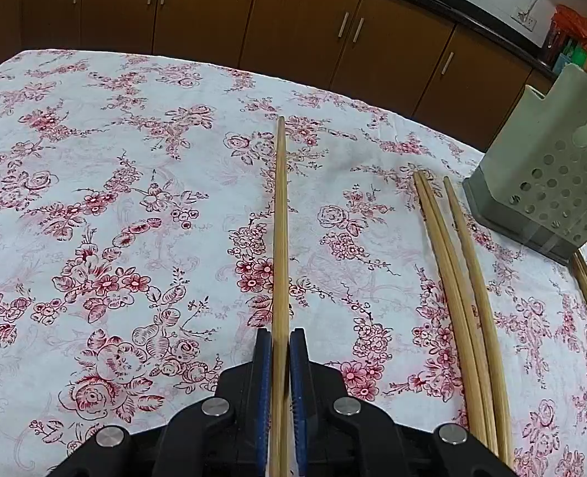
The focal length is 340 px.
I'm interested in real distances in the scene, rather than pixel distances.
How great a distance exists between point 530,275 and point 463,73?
1294 millimetres

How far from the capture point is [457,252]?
20.3 centimetres

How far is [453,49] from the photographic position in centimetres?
109.6

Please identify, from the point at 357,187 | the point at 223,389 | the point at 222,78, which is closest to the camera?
the point at 223,389

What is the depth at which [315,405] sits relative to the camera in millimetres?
80

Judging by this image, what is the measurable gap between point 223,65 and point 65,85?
1167 millimetres

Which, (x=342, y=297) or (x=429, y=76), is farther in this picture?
(x=429, y=76)

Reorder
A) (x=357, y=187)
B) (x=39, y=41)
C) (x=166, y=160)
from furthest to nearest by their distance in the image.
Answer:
(x=39, y=41) > (x=357, y=187) > (x=166, y=160)

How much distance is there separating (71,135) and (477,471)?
0.251m

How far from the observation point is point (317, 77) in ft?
4.131

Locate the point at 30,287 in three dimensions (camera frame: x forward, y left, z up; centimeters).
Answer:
(11.1, 11.0, -1.9)

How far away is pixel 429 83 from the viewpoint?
1.225 meters

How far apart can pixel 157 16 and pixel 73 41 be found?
44.1 centimetres

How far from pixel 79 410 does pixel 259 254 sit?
10.3 centimetres

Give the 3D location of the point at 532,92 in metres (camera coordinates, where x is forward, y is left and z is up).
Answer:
(0.184, -0.172, 0.106)

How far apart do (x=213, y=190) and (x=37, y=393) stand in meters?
0.131

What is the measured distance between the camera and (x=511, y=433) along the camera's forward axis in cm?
12.3

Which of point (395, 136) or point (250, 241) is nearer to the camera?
point (250, 241)

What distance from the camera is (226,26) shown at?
3.647 feet

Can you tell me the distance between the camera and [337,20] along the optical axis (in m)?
1.080

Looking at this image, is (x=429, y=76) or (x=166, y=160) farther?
(x=429, y=76)

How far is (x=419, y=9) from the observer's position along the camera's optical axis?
1007mm

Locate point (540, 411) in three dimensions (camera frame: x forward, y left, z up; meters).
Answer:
(0.136, -0.141, -0.094)
